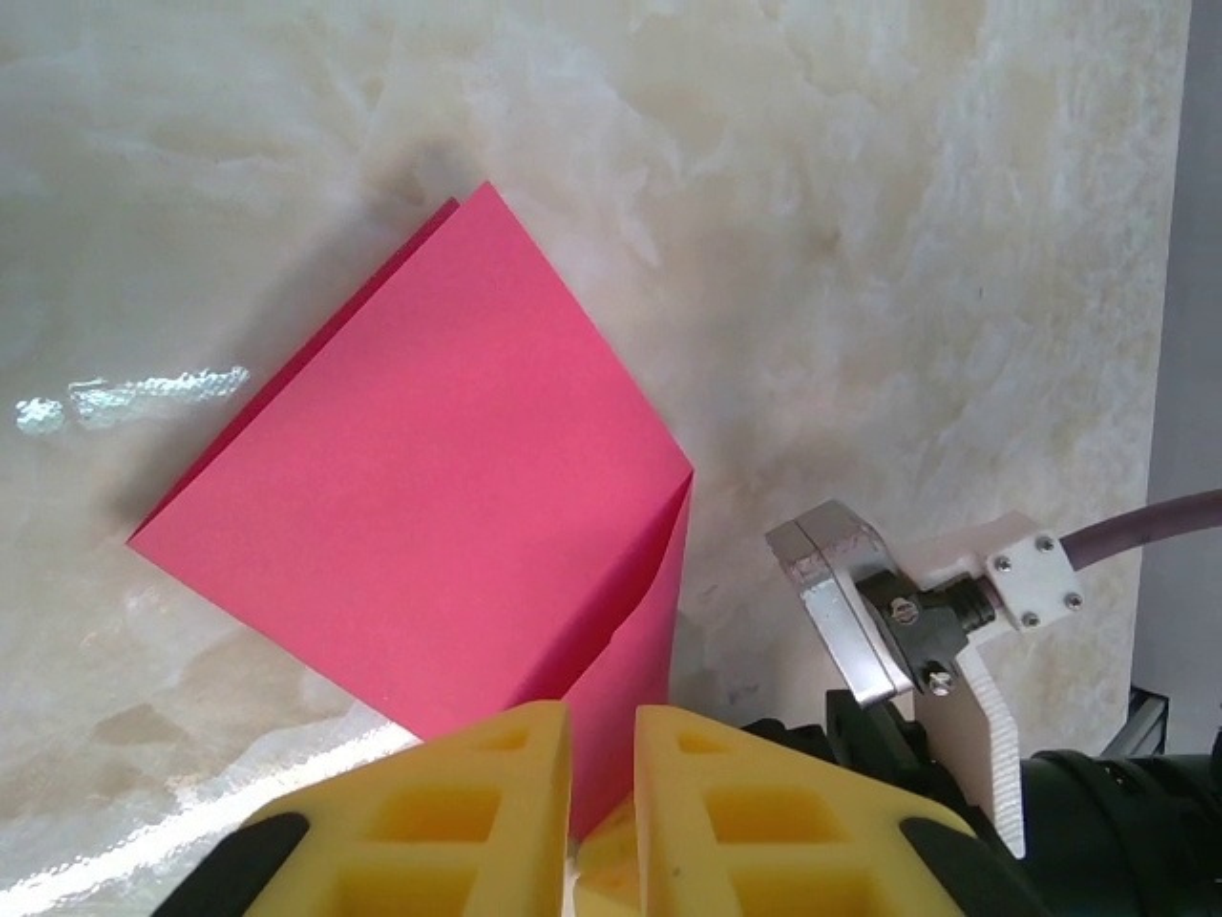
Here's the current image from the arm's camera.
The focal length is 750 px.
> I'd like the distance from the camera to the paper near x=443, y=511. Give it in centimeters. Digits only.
16.9
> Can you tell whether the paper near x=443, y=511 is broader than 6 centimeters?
Yes.
